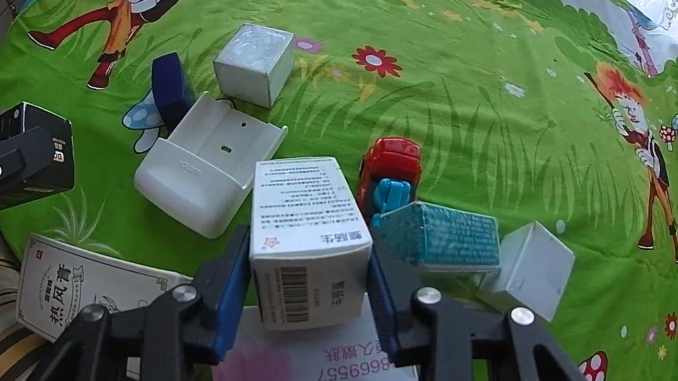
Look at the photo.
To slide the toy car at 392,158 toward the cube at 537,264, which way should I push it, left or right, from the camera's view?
right

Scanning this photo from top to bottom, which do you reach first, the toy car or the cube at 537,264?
the toy car

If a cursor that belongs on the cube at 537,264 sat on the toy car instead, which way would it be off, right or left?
left

